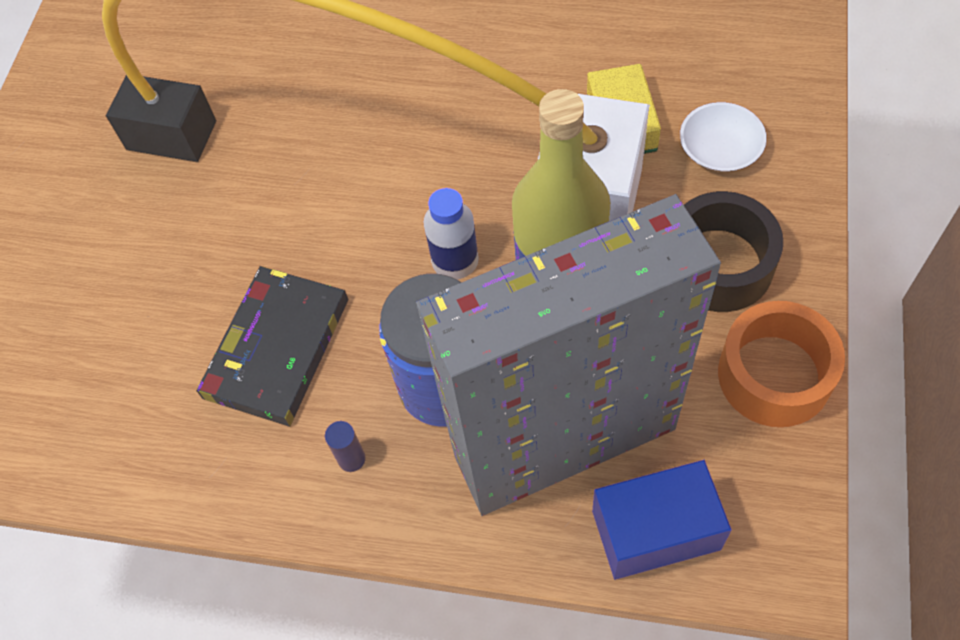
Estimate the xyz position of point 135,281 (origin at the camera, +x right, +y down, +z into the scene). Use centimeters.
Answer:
(-33.6, -3.8, 101.3)

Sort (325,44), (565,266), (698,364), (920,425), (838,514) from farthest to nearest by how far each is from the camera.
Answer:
1. (920,425)
2. (325,44)
3. (698,364)
4. (838,514)
5. (565,266)

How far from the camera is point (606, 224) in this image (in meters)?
0.672

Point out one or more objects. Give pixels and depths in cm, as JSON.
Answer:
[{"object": "box", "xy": [570, 351], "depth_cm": 67.1}]

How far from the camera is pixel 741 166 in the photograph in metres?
1.001

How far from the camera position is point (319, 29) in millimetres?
1150

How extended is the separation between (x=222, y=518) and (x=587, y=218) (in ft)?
1.339

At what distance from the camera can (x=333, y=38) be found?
3.749ft

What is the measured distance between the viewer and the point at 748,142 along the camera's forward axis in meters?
1.033

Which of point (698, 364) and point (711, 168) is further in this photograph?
point (711, 168)

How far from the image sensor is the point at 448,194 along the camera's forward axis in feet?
3.014

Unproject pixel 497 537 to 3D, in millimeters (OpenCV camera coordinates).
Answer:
(15, 182, 872)

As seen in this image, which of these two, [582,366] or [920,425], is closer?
[582,366]

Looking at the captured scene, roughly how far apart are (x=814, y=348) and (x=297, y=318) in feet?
1.526

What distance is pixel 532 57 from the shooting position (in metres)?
1.112

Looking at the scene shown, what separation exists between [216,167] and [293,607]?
2.497ft

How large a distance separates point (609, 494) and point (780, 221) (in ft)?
1.136

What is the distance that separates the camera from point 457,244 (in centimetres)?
93.7
